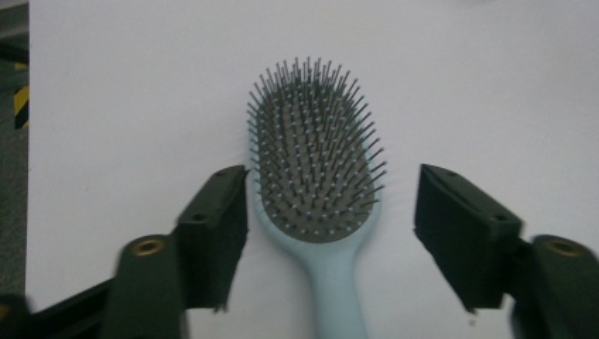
In this photo, of the surface at column 431, row 60 and the pale blue hairbrush @ column 315, row 170, the more distant one is the surface at column 431, row 60.
Measured point to point, the surface at column 163, row 294 and the surface at column 202, row 311 are 116 millimeters apart.
Relative to the camera, the surface at column 225, row 115 sits at a depth of 208 millimeters.
Measured from the camera, the farther of the surface at column 163, row 294 and the surface at column 462, row 153 is the surface at column 462, row 153.
In this photo, of the surface at column 202, row 311 and the surface at column 483, row 287, the more distant one is the surface at column 202, row 311.
The estimated depth of the surface at column 253, row 158 from the camera is 181 millimeters.
Going straight from the surface at column 253, row 158 to the pale blue hairbrush @ column 315, row 170 covers 39 millimeters.
